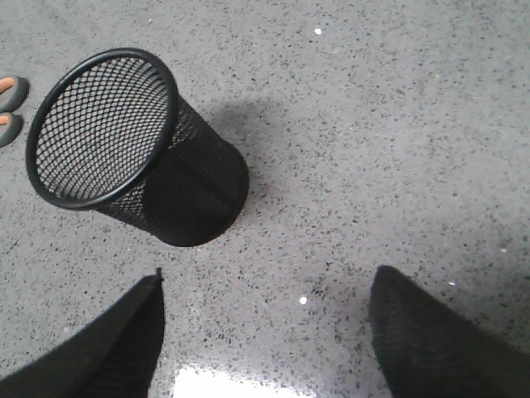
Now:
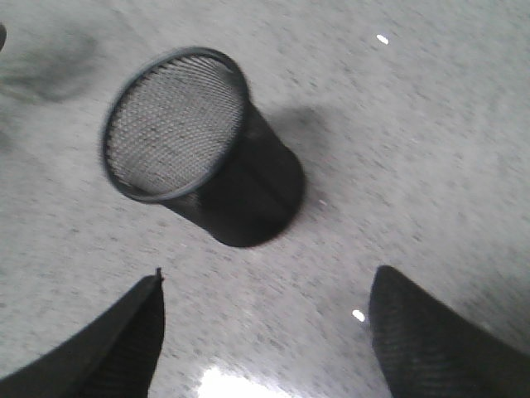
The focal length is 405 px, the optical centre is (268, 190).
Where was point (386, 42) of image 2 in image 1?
[320, 34]
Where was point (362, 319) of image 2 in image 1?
[306, 305]
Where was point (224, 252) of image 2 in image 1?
[169, 252]
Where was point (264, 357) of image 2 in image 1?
[214, 354]
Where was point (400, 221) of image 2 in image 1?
[340, 207]
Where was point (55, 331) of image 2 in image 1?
[0, 348]
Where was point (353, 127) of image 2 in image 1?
[292, 118]
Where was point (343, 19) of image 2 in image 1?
[279, 14]
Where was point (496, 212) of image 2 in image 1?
[428, 191]
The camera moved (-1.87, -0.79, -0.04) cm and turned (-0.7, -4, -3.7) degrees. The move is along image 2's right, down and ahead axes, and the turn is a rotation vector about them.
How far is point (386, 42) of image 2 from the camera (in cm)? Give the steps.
Same point in image 1: (320, 34)
Lens distortion: small
Without the rotation = (320, 34) rotated by (0.7, 4, 3.7) degrees = (360, 31)
Disparity in x = 360 - 386 = -26 px
Pixels from centre = 360 - 268 = 92 px
Depth = (focal length × move right - pixels from centre × move ahead) / disparity = (405 × (-1.87) - 92 × (-0.04)) / (-26) = (-757.35 - (-3.68)) / (-26) = -753.67 / (-26) = 29.0 cm
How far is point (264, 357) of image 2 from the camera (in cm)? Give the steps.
Same point in image 1: (214, 354)
Lens distortion: small
Without the rotation = (214, 354) rotated by (0.7, 4, 3.7) degrees = (233, 344)
Disparity in x = 233 - 264 = -31 px
Pixels from centre = 233 - 268 = -35 px
Depth = (focal length × move right - pixels from centre × move ahead) / disparity = (405 × (-1.87) - (-35) × (-0.04)) / (-31) = (-757.35 - 1.4) / (-31) = -758.75 / (-31) = 24.5 cm
